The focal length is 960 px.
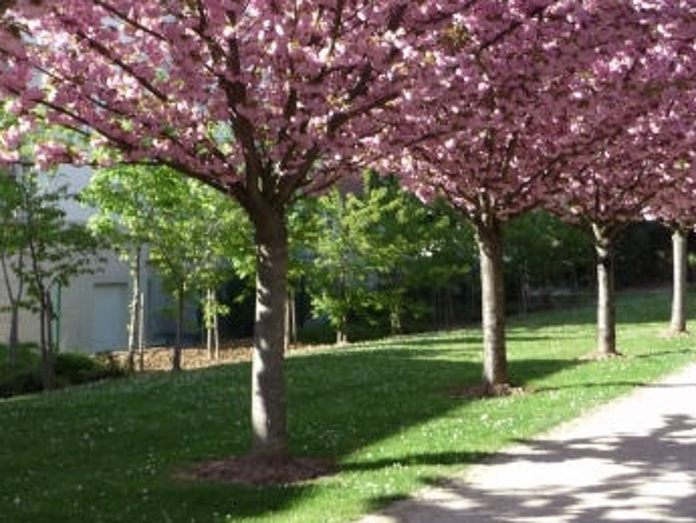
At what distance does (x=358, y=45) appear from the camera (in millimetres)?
8484

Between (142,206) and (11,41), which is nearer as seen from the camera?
(11,41)

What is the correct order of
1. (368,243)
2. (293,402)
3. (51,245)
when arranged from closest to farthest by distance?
(293,402) < (51,245) < (368,243)

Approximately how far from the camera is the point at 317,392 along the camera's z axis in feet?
49.0

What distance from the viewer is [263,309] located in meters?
9.45

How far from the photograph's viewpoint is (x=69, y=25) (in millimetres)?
8489

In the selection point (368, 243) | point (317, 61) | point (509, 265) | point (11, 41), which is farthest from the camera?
point (509, 265)

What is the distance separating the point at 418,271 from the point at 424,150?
15825 millimetres

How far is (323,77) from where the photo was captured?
855cm

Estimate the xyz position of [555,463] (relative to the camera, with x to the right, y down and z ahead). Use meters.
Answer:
(2.01, 1.94, 9.53)

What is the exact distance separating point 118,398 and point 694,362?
10.0 metres

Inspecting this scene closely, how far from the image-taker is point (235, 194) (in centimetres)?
960

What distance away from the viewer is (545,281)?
42.2m

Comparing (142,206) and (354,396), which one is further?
(142,206)

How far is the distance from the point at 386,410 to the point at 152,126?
18.5 ft

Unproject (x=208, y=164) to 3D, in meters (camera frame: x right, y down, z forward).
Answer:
(-1.34, -0.94, 9.23)

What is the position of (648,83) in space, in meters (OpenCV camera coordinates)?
(3.55, -2.10, 11.27)

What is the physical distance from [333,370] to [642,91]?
8515 mm

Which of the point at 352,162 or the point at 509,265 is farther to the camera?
the point at 509,265

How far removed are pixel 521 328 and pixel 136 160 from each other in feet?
71.3

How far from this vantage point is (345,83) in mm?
8822

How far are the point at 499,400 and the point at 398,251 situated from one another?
517 inches

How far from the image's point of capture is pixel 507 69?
9476 mm
